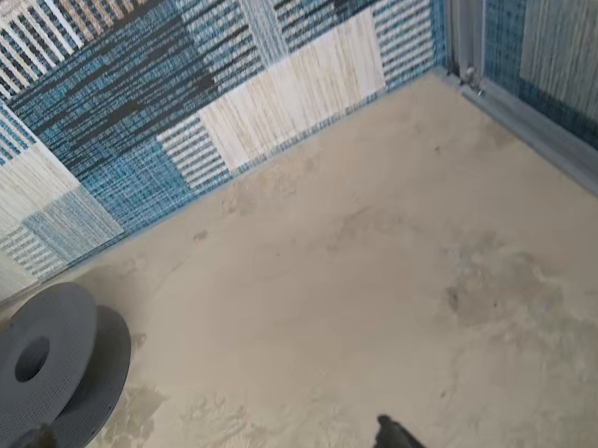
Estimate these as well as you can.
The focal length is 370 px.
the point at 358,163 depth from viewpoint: 503mm
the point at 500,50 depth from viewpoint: 536mm
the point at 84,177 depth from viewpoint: 515mm
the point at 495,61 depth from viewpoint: 553mm
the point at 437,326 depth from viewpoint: 357mm
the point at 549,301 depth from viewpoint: 348mm
